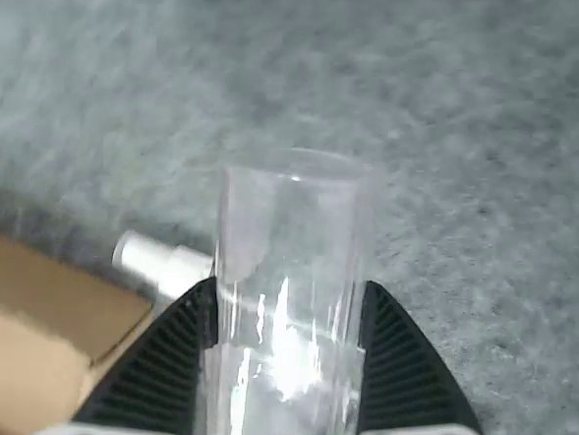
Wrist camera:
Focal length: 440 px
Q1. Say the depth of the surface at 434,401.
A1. 8.6 centimetres

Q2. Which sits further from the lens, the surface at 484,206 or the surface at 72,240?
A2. the surface at 72,240

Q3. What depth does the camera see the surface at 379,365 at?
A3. 9.9 centimetres

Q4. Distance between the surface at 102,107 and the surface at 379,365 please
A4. 17.8 centimetres

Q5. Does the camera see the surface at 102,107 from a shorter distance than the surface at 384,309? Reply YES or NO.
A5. NO

